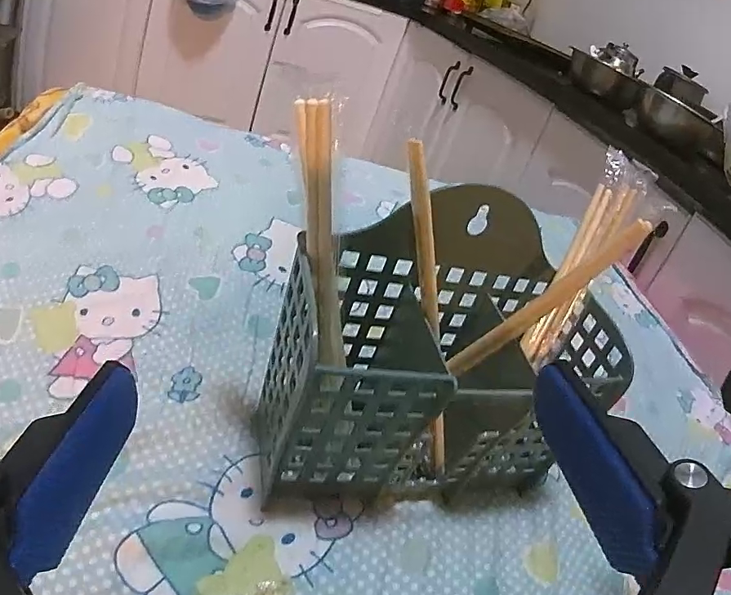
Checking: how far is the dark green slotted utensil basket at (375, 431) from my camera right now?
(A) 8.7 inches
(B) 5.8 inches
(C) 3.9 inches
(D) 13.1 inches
A
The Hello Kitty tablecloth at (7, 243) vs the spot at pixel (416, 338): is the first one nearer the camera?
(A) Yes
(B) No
B
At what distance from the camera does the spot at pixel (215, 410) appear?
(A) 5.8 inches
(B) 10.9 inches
B
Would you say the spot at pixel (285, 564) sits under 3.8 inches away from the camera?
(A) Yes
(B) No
B
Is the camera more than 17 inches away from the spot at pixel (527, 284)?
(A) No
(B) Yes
A
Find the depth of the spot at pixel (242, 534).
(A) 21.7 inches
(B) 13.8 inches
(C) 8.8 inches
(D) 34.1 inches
C
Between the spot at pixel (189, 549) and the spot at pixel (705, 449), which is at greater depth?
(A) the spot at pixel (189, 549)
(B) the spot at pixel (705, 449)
B
